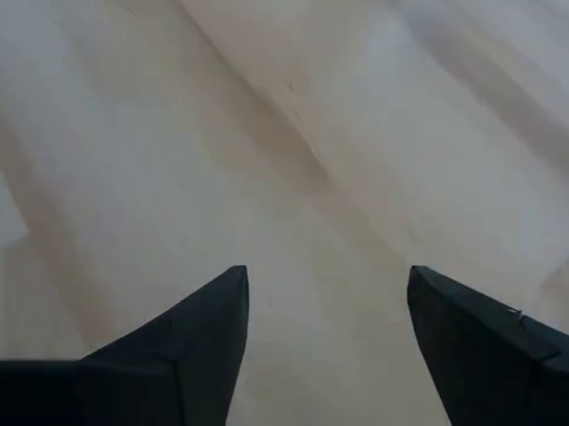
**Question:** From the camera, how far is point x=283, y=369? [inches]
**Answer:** about 6.3 inches

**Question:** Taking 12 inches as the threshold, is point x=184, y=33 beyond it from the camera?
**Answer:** no

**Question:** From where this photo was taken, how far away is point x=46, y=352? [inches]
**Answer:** about 6.3 inches

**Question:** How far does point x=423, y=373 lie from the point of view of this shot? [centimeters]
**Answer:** about 15.9 centimeters

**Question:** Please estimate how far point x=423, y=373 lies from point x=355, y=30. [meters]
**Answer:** about 0.205 meters

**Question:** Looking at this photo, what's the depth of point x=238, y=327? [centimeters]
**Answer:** about 9.1 centimeters

